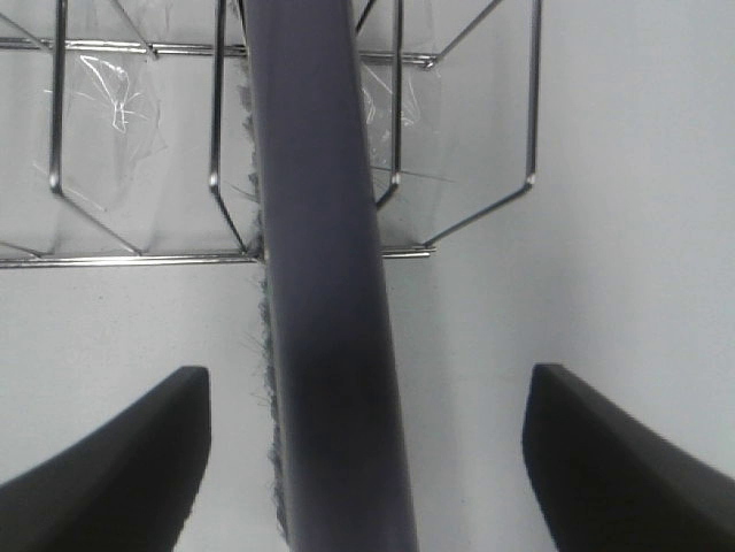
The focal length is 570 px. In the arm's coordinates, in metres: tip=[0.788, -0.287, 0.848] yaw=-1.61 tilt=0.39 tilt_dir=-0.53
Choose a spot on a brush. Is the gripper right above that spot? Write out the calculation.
Brush: pixel (327, 346)
Spot straight below the gripper: (353, 386)
Offset right in the image ≈ -0.006 m
Offset up in the image ≈ 0.009 m
Image right, in the arm's axes = (cos(yaw), sin(yaw)) = (cos(-1.61), sin(-1.61)) = (-0.039, -0.999)
Image up, in the arm's axes = (-sin(yaw), cos(yaw)) = (0.999, -0.039)
Move = offset right × image right + offset up × image up = -0.006 × (-0.039, -0.999) + 0.009 × (0.999, -0.039) = (0.009, 0.006) m
Target = tip + move = (0.788, -0.287) + (0.009, 0.006) = (0.797, -0.281) m
Length of the move = √(0.009² + 0.006²) = 0.011 m
Lined up (within 0.02 m)? 0.011 < 0.02, so yes
